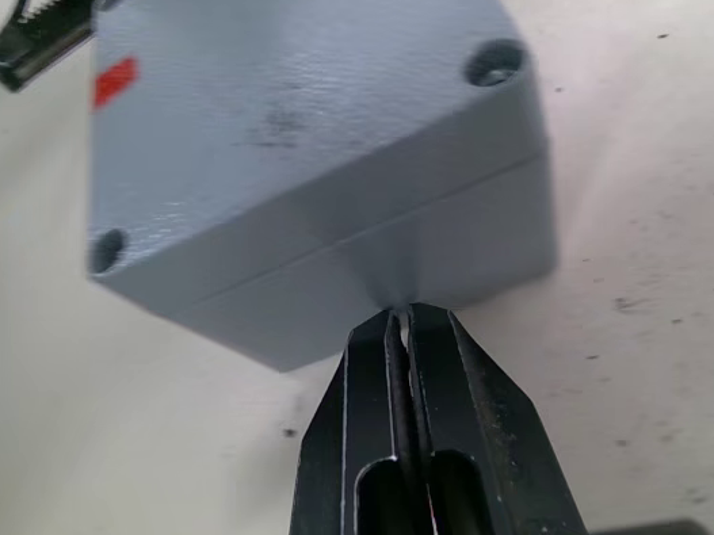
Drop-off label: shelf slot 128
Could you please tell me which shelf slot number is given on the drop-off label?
The label gives shelf slot 128.
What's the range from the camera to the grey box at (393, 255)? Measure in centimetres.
8.3
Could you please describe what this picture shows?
A black gripper with its jaws close together is right by a grey box with a red mark on top, which rests on a pale, speckled surface.
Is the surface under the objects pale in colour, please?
Yes, the surface is pale.
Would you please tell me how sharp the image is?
The image is rather soft and a little blurry.
